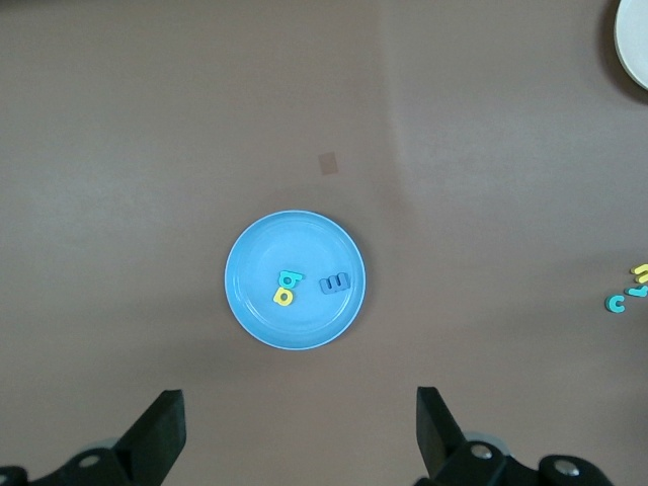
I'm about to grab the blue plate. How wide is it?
roughly 0.199 metres
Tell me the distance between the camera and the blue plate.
roughly 0.567 metres
